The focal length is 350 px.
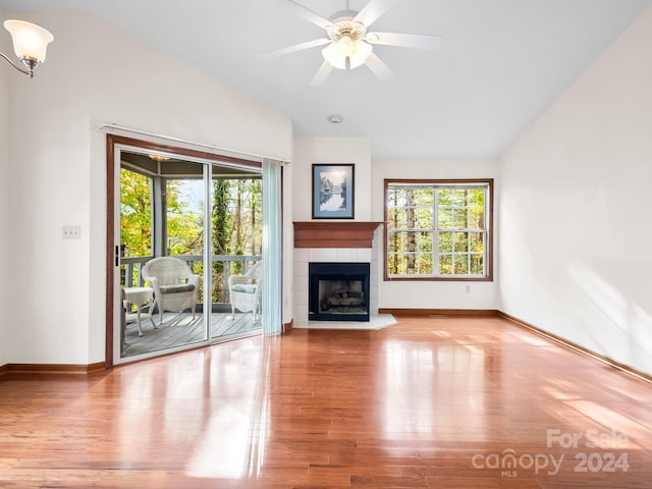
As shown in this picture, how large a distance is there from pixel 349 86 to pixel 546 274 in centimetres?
332

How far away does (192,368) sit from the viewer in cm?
323

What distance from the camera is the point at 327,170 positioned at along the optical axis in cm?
514

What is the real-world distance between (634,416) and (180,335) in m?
3.96

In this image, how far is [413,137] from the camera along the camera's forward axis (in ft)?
16.7

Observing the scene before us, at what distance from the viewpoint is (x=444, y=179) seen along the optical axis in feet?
19.0

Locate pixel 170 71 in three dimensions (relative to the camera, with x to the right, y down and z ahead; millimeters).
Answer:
(-1564, -1739, 3539)

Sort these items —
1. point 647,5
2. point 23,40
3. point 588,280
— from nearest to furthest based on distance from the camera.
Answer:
point 23,40 → point 647,5 → point 588,280

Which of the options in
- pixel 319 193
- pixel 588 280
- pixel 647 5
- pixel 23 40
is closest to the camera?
pixel 23 40

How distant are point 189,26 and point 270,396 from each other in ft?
10.6

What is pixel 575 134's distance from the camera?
3.84 meters

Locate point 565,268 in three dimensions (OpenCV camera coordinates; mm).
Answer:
(2730, 272, 4000)

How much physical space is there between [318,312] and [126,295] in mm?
2564

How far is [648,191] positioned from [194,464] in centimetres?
388

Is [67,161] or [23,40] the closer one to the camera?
[23,40]

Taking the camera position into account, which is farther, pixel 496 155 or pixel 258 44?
pixel 496 155

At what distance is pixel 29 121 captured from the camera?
3.03 meters

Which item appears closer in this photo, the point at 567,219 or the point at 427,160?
the point at 567,219

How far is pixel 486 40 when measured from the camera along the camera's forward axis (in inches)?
128

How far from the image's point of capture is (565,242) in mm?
4004

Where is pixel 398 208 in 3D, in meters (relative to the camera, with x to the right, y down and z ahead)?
(1.23, -0.61, 5.92)

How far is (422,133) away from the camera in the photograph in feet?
16.4

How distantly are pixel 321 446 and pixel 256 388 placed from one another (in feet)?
3.13
